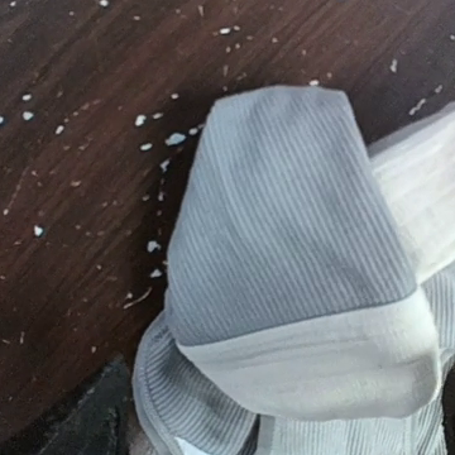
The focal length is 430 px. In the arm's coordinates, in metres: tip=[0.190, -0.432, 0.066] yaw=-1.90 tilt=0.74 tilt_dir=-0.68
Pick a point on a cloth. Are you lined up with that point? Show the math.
Cloth: at (322, 257)
Going straight down, the gripper lands at: (269, 371)
Offset right in the picture ≈ 0.009 m
Offset up in the picture ≈ 0.032 m
Picture right, in the arm's axes = (cos(yaw), sin(yaw)) = (cos(-1.90), sin(-1.90)) = (-0.323, -0.946)
Picture up, in the arm's axes = (-sin(yaw), cos(yaw)) = (0.946, -0.323)
Move = offset right · picture right + offset up · picture up = 0.009 · (-0.323, -0.946) + 0.032 · (0.946, -0.323) = (0.027, -0.019) m
Target = tip + move = (0.190, -0.432) + (0.027, -0.019) = (0.217, -0.451) m
Distance to move = √(0.027² + (-0.019)²) = 0.033 m
Lined up (within 0.02 m)? 0.033 ≥ 0.02, so no
